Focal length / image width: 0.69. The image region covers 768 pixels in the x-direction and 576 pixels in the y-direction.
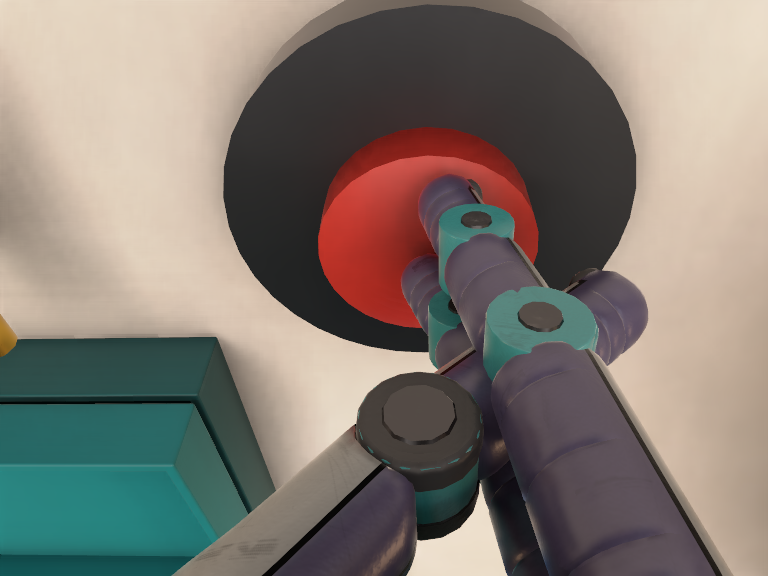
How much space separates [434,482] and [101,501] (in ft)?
0.72

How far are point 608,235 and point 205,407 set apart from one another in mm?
148

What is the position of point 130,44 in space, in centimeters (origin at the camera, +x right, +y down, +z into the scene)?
(-6.4, -6.1, 13.6)

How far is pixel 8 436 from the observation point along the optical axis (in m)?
0.18

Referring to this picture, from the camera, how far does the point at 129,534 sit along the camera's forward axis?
255 millimetres

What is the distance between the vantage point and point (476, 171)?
0.397ft

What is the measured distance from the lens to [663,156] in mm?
153

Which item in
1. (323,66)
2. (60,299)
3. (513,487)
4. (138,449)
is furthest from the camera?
(60,299)

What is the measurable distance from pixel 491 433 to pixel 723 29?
119 mm

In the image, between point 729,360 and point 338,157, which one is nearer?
point 338,157

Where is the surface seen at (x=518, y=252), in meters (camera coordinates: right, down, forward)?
(0.022, -0.006, 0.090)

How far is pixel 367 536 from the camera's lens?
6.1 cm

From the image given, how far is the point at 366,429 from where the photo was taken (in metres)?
0.07

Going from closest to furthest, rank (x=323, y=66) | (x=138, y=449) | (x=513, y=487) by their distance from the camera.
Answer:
(x=513, y=487)
(x=323, y=66)
(x=138, y=449)

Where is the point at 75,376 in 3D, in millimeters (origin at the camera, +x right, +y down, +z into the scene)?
(-113, 33, 198)

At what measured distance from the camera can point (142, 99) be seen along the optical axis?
0.477ft

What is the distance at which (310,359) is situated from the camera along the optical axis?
0.22 m

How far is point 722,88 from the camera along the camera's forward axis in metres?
0.14

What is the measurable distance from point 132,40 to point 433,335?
10.5 cm

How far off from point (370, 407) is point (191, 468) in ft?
0.44

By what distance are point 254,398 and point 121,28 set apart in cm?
15.4

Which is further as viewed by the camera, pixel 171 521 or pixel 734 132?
pixel 171 521
